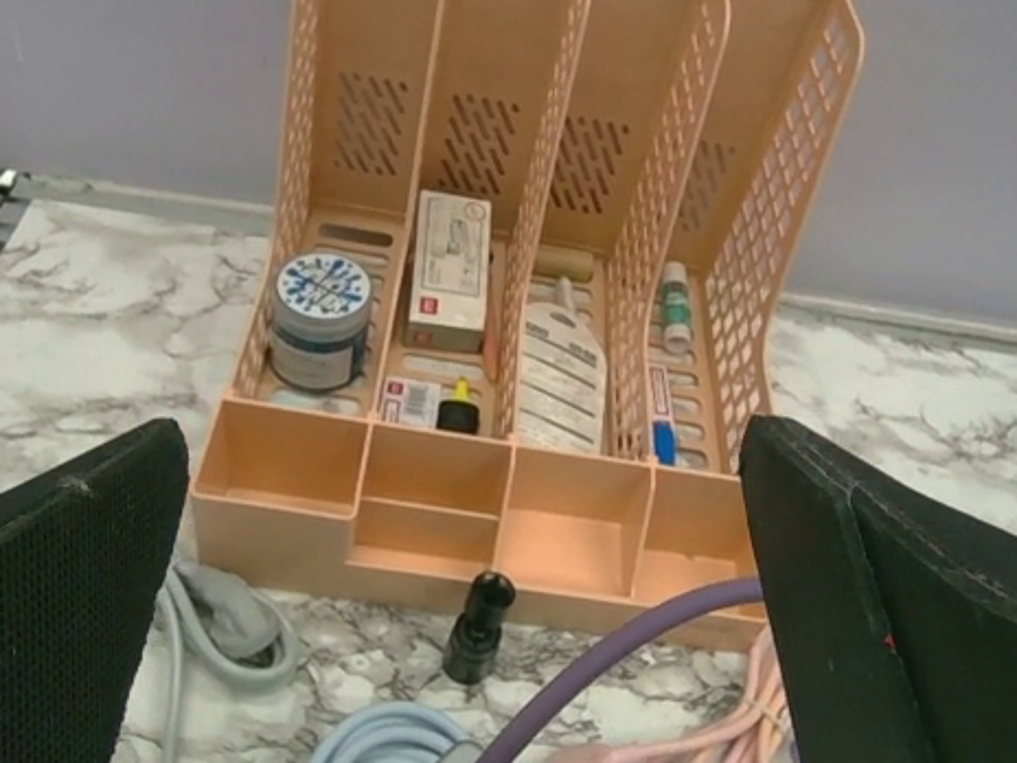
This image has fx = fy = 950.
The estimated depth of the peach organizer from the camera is 57.7 centimetres.
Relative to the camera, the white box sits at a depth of 65.6 centimetres.
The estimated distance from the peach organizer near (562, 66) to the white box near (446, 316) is 18.7 centimetres.
